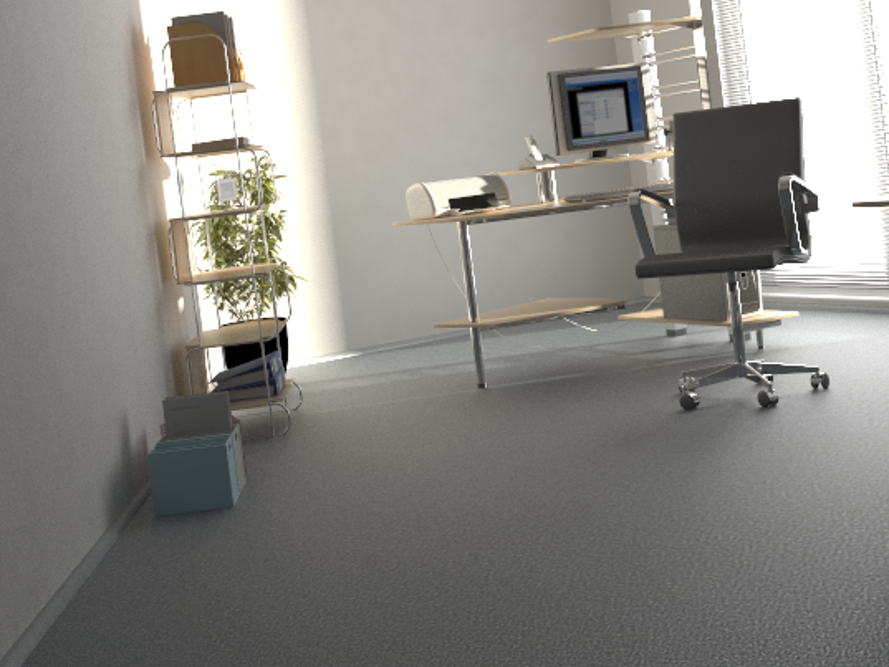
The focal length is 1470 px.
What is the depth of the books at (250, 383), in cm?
594.7
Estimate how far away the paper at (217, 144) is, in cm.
602.8
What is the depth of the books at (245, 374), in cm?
594.6
